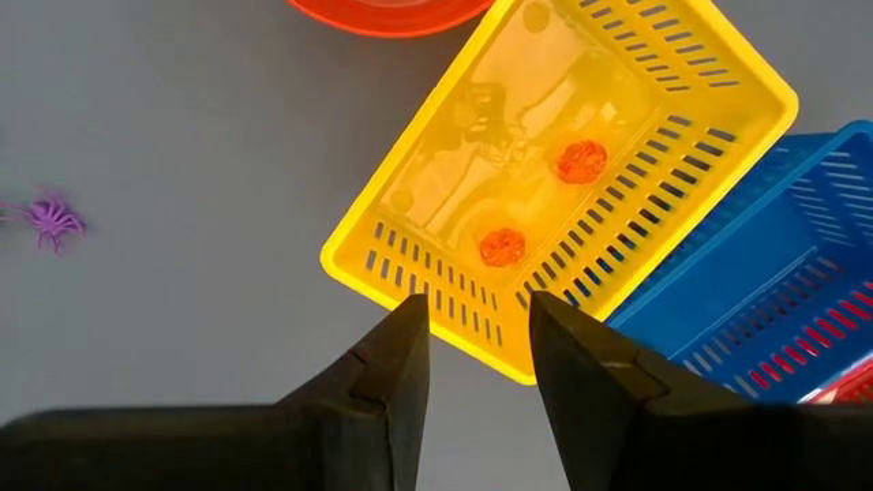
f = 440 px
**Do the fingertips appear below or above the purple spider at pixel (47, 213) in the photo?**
Below.

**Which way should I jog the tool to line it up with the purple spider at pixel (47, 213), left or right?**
Left.

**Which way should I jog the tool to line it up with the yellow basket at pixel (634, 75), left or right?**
Right.

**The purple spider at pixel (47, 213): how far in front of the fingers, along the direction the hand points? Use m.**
0.100 metres.

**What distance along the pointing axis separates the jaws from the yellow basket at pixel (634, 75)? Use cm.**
12.1 centimetres.

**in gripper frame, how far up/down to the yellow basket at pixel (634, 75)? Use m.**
0.058 metres up.

